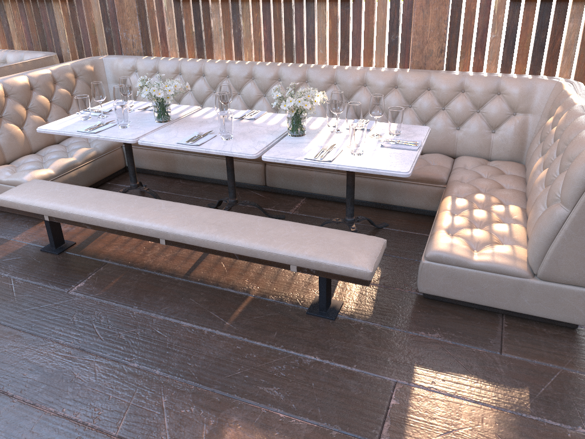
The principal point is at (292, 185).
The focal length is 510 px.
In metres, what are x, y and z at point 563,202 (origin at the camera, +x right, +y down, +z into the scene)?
(1.17, 0.07, 2.19)

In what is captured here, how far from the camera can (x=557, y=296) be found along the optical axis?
2310mm

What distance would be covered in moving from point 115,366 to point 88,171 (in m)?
2.07

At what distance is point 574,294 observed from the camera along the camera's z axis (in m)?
2.28

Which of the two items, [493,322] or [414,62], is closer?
[493,322]

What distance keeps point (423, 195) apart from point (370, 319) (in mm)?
1188

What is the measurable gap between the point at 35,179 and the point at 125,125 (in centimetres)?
67

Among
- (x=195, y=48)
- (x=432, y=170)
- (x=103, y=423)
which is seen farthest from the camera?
(x=195, y=48)

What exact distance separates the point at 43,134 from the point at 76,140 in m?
0.26

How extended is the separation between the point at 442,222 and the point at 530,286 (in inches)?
22.0

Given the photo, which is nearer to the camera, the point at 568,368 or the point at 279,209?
the point at 568,368

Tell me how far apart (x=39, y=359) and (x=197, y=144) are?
1.32 metres

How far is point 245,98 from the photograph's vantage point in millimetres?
4221

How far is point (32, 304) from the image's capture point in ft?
8.76

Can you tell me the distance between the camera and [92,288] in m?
2.78

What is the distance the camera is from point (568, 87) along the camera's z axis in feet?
10.4

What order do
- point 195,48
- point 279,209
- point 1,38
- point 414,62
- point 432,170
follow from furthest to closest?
point 1,38
point 195,48
point 414,62
point 279,209
point 432,170

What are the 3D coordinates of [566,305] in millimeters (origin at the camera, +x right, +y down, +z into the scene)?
(1253, 549, 2312)

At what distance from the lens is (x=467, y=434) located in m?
1.87

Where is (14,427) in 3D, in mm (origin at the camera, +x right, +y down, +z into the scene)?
(-1074, 935, 1954)

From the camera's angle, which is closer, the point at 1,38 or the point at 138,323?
the point at 138,323

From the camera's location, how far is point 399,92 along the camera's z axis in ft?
12.4

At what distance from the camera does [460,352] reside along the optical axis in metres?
2.26
